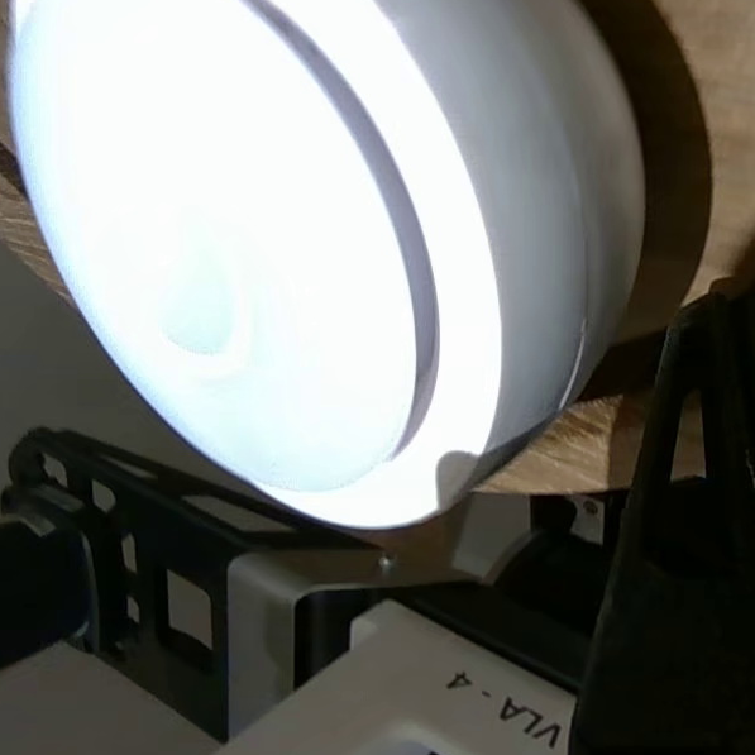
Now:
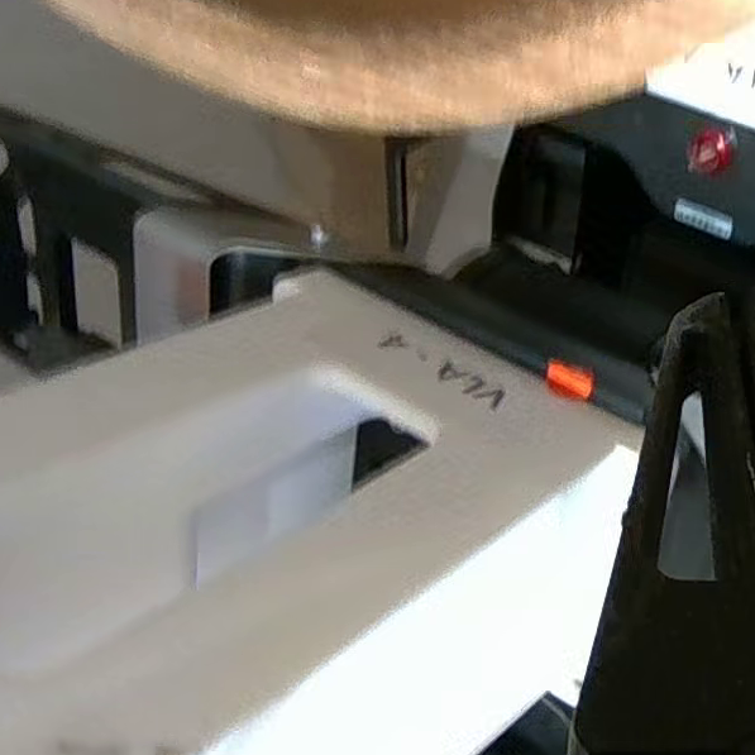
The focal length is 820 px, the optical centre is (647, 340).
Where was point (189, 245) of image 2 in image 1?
[276, 587]
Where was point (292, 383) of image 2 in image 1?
[377, 745]
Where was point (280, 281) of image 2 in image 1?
[356, 620]
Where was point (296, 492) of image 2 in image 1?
out of view
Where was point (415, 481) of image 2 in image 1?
out of view
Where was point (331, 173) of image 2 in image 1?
hidden
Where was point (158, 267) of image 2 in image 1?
[248, 602]
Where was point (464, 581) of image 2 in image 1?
out of view
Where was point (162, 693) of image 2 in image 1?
out of view
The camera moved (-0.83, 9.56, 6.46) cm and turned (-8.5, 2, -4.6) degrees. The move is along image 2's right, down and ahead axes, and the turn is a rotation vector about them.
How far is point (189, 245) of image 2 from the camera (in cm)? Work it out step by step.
Match in image 1: (276, 587)
Lens distortion: small
Without the rotation = (276, 587) rotated by (8.5, -2, 4.6) degrees = (239, 431)
Disparity in y = 431 - 245 = 186 px
Pixels from centre = 431 - 340 = 91 px
Depth = (focal length * move down - pixels from centre * move ahead) / disparity = (820 * 9.56 - 91 * 6.46) / 186 = (7839.2 - 587.86) / 186 = 7251.34 / 186 = 39.0 cm
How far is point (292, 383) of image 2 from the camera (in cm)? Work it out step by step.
Match in image 1: (377, 745)
Lens distortion: small
Without the rotation = (377, 745) rotated by (8.5, -2, 4.6) degrees = (336, 585)
Disparity in y = 585 - 383 = 202 px
Pixels from centre = 585 - 340 = 245 px
Depth = (focal length * move down - pixels from centre * move ahead) / disparity = (820 * 9.56 - 245 * 6.46) / 202 = (7839.2 - 1582.7) / 202 = 6256.5 / 202 = 31.0 cm
